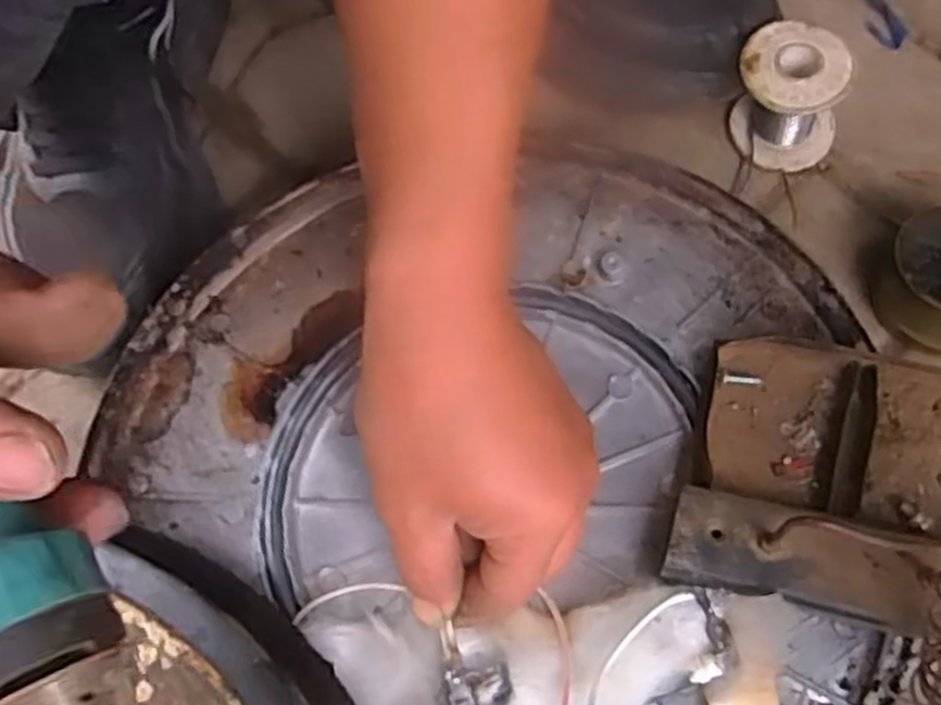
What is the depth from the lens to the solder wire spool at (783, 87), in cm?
44.1
